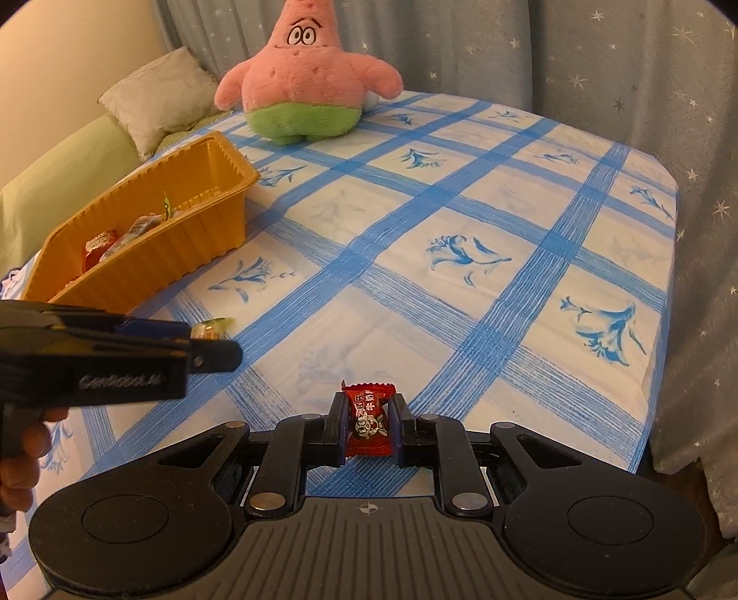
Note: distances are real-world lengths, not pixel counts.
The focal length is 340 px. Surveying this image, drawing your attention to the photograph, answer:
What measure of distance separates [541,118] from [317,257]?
0.434 metres

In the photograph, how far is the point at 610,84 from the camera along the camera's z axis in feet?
1.145

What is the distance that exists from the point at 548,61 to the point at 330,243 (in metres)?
0.521

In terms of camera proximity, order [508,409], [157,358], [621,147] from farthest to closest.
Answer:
[621,147], [508,409], [157,358]

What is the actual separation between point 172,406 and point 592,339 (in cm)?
26.8

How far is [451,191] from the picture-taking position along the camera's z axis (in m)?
0.295

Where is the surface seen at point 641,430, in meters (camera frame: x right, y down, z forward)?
(0.149, 0.061, 0.138)

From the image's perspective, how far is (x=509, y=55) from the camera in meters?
0.386

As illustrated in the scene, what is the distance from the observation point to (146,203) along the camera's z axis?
348mm

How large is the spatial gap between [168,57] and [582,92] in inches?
57.59

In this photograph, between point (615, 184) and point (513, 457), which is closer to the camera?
point (513, 457)

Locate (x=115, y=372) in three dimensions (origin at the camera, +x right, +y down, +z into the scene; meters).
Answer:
(-0.092, 0.019, 0.100)

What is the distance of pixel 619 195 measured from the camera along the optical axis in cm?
27.0

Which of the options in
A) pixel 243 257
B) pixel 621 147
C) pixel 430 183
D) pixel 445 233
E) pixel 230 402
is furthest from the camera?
pixel 621 147

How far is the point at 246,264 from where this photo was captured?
0.893 feet

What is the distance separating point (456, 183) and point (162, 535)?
33.2 centimetres

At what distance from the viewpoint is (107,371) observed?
9.6cm

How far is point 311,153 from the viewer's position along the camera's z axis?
39.3 centimetres

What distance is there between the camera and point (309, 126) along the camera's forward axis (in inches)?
15.05

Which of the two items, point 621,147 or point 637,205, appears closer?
point 637,205

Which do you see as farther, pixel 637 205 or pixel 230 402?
pixel 637 205

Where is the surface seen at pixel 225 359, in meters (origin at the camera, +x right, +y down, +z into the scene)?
(-0.080, 0.022, 0.181)

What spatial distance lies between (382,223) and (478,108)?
0.352m
